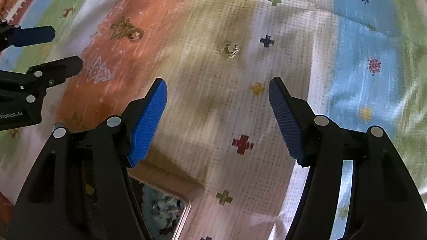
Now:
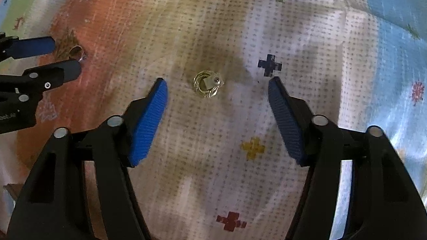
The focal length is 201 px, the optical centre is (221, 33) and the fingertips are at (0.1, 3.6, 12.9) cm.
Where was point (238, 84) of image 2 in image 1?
[248, 50]
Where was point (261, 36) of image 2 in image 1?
[262, 24]
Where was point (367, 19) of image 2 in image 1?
[330, 16]
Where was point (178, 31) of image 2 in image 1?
[211, 20]
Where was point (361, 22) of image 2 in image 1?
[326, 18]
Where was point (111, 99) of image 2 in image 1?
[161, 63]
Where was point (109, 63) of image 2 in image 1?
[161, 40]
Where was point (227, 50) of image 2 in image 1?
[241, 31]
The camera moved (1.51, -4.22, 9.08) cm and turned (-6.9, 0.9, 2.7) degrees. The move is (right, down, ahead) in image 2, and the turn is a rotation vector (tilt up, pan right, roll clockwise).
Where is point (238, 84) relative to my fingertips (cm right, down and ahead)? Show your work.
Match in image 1: (248, 50)
Lens distortion: small
Corrected for the turn = (248, 50) rotated by (6.9, -0.9, -2.7) degrees = (245, 25)
Shift in y = 25 - 84 = -59 px
Pixels from centre = 25 - 33 = -8 px
Depth = (focal length * move down - pixels from centre * move ahead) / shift = (201 * (-4.22) - (-8) * 9.08) / (-59) = (-848.22 - (-72.64)) / (-59) = -775.58 / (-59) = 13.1 cm
Right of the camera = (x - centre x) * depth / focal length = (238 - 221) * 13.1 / 201 = 1.1 cm
Down from the camera = (y - centre y) * depth / focal length = (84 - 33) * 13.1 / 201 = 3.3 cm
Offset = (right, down, depth) - fingertips = (1.1, 3.3, 13.1) - (0.1, 3.6, 12.9) = (1.0, -0.3, 0.2) cm
Between the fingers? yes
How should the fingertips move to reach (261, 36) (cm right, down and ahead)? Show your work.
Match in image 1: (262, 24)
Lens distortion: small
Corrected for the turn = (262, 24) rotated by (6.9, -0.9, -2.7) degrees = (258, -2)
Shift in y = -2 - 36 = -38 px
Pixels from centre = -2 - 33 = -35 px
Depth = (focal length * move down - pixels from centre * move ahead) / shift = (201 * (-4.22) - (-35) * 9.08) / (-38) = (-848.22 - (-317.8)) / (-38) = -530.42 / (-38) = 14.0 cm
Right of the camera = (x - centre x) * depth / focal length = (261 - 221) * 14.0 / 201 = 2.8 cm
Down from the camera = (y - centre y) * depth / focal length = (36 - 33) * 14.0 / 201 = 0.2 cm
Offset = (right, down, depth) - fingertips = (2.8, 0.2, 14.0) - (0.1, 3.6, 12.9) = (2.7, -3.4, 1.1) cm
Between the fingers? no
